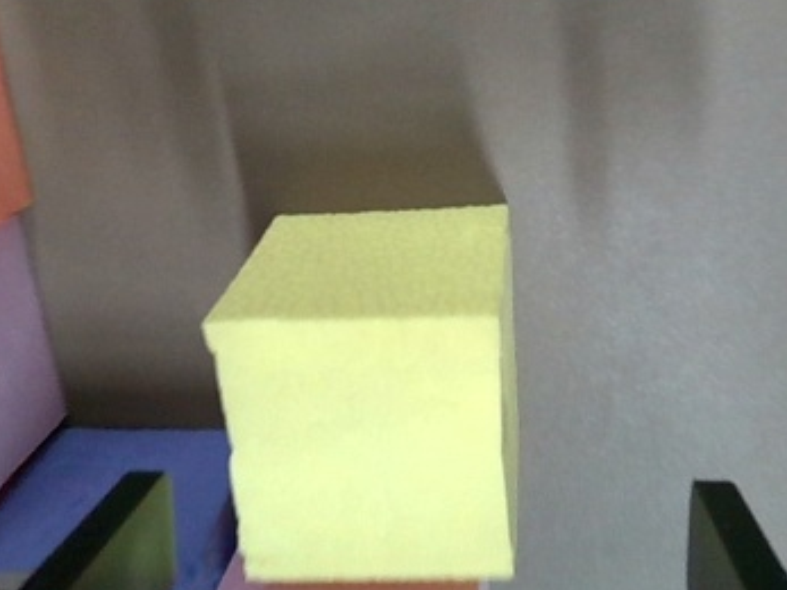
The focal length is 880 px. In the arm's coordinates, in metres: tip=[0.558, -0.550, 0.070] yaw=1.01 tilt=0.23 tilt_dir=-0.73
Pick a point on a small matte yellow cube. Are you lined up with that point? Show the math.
Small matte yellow cube: pixel (368, 395)
Where the gripper would land: (438, 484)
Gap right in the picture ≈ -0.013 m
Gap up in the picture ≈ 0.020 m
Picture right, in the arm's axes = (cos(yaw), sin(yaw)) = (cos(1.01), sin(1.01)) = (0.532, 0.847)
Picture up, in the arm's axes = (-sin(yaw), cos(yaw)) = (-0.847, 0.532)
Move = gap right × picture right + gap up × picture up = -0.013 × (0.532, 0.847) + 0.020 × (-0.847, 0.532) = (-0.024, 0.000) m
New position = tip + move = (0.558, -0.550) + (-0.024, 0.000) = (0.534, -0.550) m
Distance to move = √((-0.024)² + 0.000²) = 0.024 m
Lined up (within 0.02 m)? 0.024 ≥ 0.02, so no
